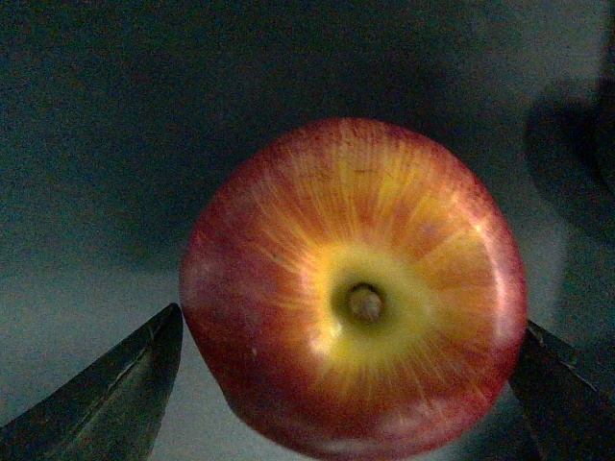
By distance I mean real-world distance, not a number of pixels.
As the crow flies, point (208, 179) to point (199, 110) is two centimetres.
Point (396, 424) has a depth from the camera of seven centimetres.
Seen from the camera, of point (143, 350) and point (208, 179) the further one is point (208, 179).
Point (135, 85) lies at roughly twelve centimetres from the camera.
